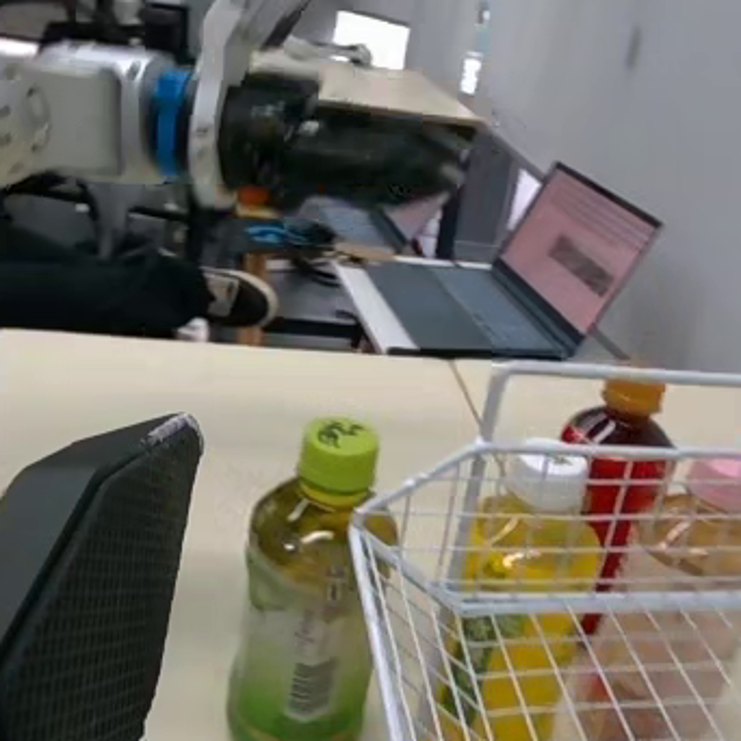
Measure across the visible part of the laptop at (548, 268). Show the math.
Physical size ≈ 33.2 cm
Edges: (414, 342), (646, 215)
Size in pixels = √((646 - 414)² + (342 - 215)²) = 264 px
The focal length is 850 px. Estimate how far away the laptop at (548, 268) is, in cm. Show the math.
Depth = focal length × physical size / size in pixels = 850 × 33.2 / 264 = 106.9 cm
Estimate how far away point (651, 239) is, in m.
1.03
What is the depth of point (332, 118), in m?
0.36
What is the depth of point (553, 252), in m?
1.18
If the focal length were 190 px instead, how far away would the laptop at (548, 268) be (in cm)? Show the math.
Depth = focal length × physical size / size in pixels = 190 × 33.2 / 264 = 23.9 cm
